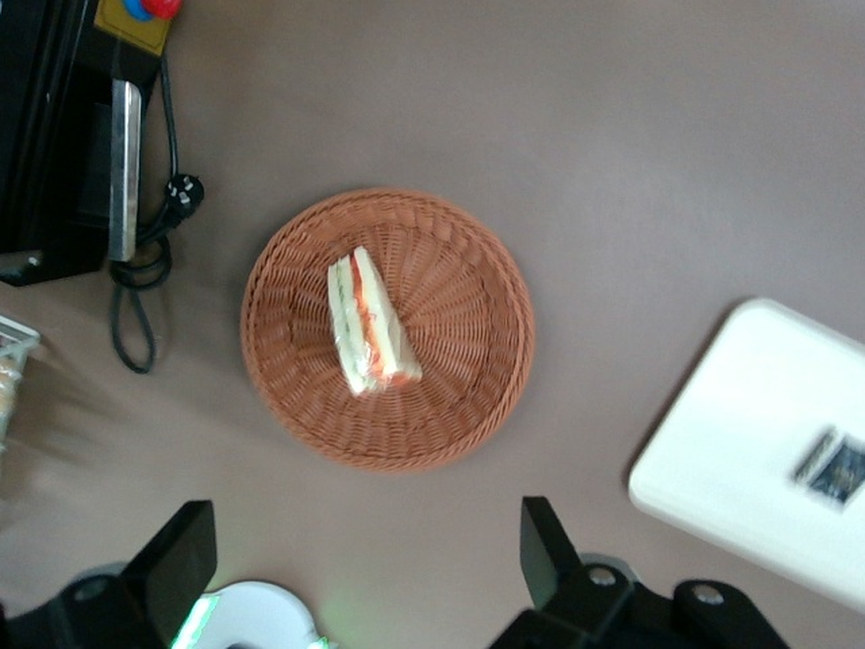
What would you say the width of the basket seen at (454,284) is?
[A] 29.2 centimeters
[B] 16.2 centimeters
[A] 29.2 centimeters
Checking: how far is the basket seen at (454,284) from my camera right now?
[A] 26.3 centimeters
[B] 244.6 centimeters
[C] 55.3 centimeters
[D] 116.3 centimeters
[C] 55.3 centimeters
